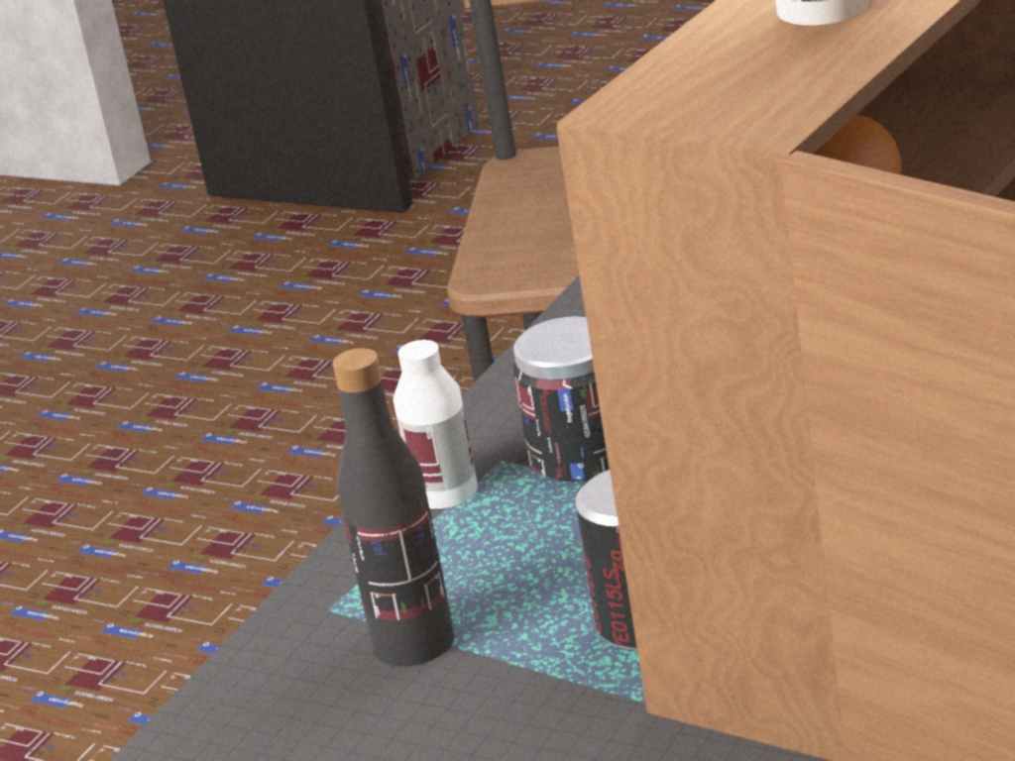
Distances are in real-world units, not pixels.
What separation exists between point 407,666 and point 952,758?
42.4cm

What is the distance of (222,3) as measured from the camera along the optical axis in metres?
4.195

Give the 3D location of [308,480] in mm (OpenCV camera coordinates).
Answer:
(-280, 141, 3496)

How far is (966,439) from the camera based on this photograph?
1356 mm

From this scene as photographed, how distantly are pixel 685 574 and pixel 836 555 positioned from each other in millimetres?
125

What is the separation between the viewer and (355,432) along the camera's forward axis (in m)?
1.668

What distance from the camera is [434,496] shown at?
191.6cm

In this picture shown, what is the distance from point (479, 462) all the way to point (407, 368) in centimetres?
13.4

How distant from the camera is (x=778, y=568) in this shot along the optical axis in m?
1.523

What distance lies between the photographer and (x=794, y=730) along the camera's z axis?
1584 millimetres

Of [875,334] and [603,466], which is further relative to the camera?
[603,466]

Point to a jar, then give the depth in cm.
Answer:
(560,400), 188.3 cm

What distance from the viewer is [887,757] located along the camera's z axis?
1.530 meters

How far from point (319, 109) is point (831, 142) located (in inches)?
107.10

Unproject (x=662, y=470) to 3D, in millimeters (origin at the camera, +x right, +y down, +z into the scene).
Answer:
(96, 56, 1537)

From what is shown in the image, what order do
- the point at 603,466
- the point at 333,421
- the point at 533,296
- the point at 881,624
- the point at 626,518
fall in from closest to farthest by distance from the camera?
1. the point at 881,624
2. the point at 626,518
3. the point at 603,466
4. the point at 533,296
5. the point at 333,421

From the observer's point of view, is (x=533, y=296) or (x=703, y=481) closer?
(x=703, y=481)

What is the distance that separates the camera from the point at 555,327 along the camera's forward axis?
1.924m
